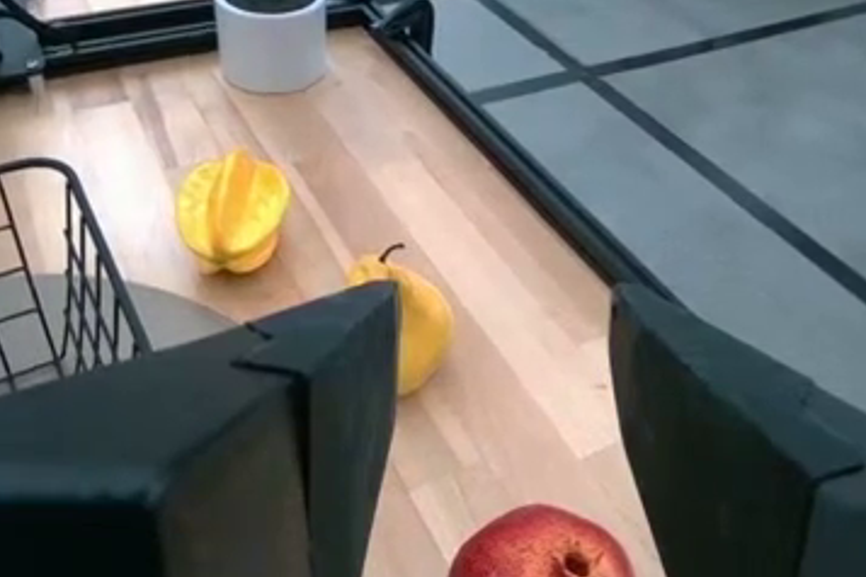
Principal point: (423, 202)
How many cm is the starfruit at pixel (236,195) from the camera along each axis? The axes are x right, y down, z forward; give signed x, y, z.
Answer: (-11.9, 0.2, 50.0)
